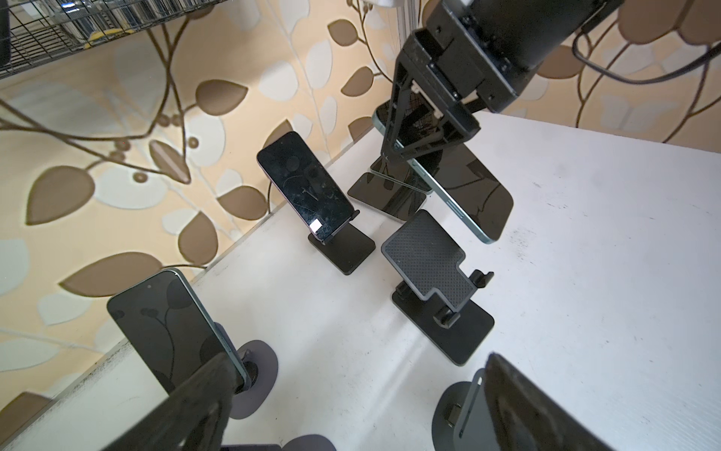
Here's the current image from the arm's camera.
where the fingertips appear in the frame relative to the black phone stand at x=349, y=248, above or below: Below.
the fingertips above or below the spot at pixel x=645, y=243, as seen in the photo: Below.
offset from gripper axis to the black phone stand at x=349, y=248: 0.013 m to the left, 0.134 m down.
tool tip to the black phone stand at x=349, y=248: 0.327 m.
